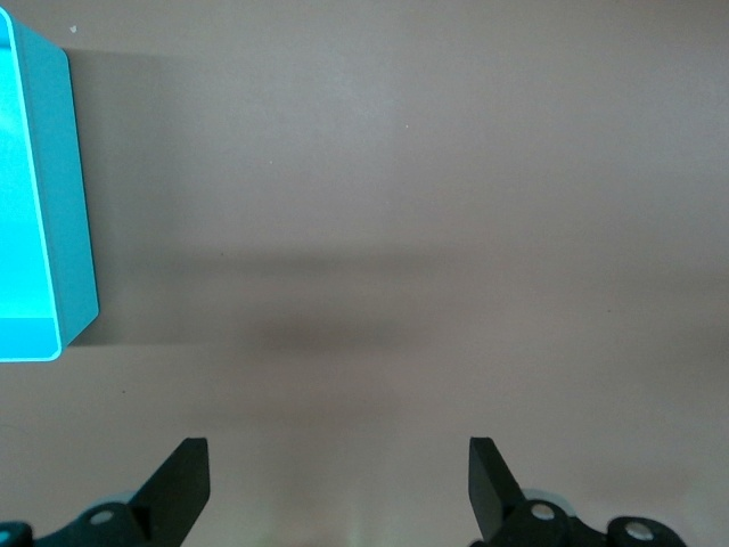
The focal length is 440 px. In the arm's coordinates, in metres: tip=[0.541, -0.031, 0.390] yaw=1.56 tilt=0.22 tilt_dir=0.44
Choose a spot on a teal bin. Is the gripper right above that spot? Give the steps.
Teal bin: at (68, 227)
Where the gripper would land: (328, 240)
Offset right in the image ≈ -0.272 m
Offset up in the image ≈ 0.033 m
Image right, in the arm's axes = (cos(yaw), sin(yaw)) = (cos(1.56), sin(1.56)) = (0.011, 1.000)
Image up, in the arm's axes = (-sin(yaw), cos(yaw)) = (-1.000, 0.011)
Move = offset right × image right + offset up × image up = -0.272 × (0.011, 1.000) + 0.033 × (-1.000, 0.011) = (-0.036, -0.272) m
Goal = tip + move = (0.541, -0.031) + (-0.036, -0.272) = (0.505, -0.303) m
Length of the move = √((-0.036)² + (-0.272)²) = 0.274 m
Lined up (within 0.02 m)? 0.274 ≥ 0.02, so no
